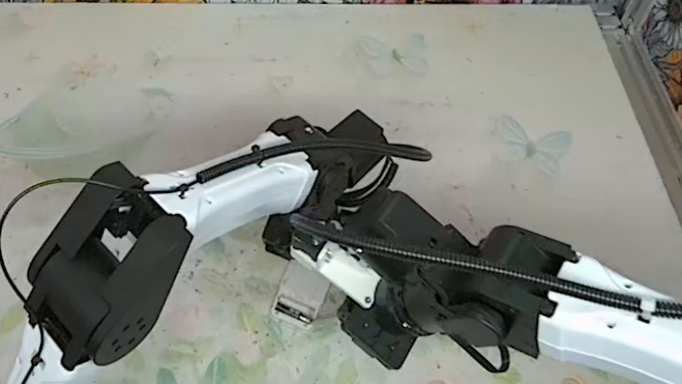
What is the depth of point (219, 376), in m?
0.868
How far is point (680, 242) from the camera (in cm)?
98.3
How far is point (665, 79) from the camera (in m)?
1.200
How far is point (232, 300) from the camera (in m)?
0.929
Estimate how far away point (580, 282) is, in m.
0.508
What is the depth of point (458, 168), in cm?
106.0
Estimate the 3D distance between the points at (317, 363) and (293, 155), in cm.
32.9
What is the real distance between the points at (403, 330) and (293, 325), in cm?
25.8
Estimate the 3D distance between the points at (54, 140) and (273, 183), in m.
0.513
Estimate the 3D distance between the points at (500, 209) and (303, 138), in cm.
41.4
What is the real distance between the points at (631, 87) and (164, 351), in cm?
80.7
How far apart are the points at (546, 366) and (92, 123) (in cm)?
67.2
